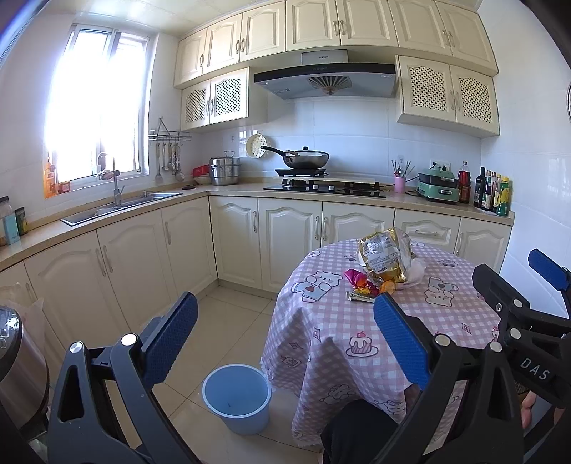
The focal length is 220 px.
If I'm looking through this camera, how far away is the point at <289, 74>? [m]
1.108

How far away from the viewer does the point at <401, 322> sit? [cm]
8.4

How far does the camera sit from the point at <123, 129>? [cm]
133.4

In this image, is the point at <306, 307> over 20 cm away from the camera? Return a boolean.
True

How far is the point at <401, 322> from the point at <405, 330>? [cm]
0.5

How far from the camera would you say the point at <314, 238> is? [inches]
50.9

